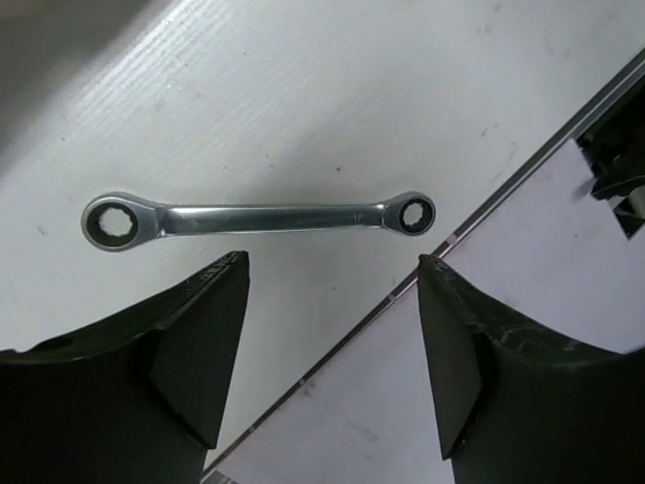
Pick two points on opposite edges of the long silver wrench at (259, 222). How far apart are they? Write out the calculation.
Physical size ≈ 23.2 cm
Endpoints: (81, 222), (433, 222)
Size in pixels = 433 − 81 = 352 px
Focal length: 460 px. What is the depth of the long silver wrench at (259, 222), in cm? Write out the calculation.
Distance = focal length × physical size ÷ size in pixels = 460 × 23.2 ÷ 352 = 30.3 cm
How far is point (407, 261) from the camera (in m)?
0.349
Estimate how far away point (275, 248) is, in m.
0.317
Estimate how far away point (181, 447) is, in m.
0.092
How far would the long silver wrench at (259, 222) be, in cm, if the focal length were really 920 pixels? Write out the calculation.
Distance = focal length × physical size ÷ size in pixels = 920 × 23.2 ÷ 352 = 60.6 cm
